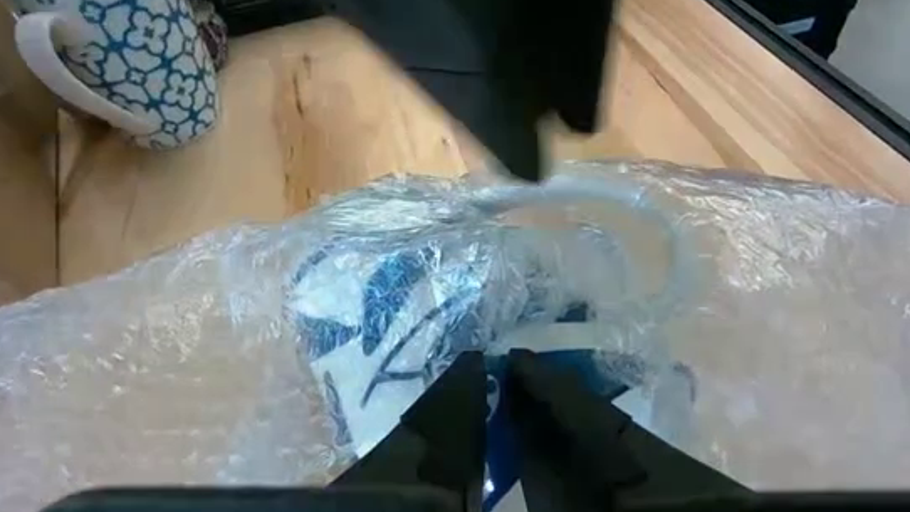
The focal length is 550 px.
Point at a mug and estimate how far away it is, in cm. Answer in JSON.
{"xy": [109, 41], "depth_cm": 26.9}
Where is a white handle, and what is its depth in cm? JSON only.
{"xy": [34, 29], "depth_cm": 24.3}
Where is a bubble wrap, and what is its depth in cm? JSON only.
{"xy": [781, 291], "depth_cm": 21.4}
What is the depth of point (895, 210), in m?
0.223
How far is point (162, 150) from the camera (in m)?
0.340
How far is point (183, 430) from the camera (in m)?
0.196
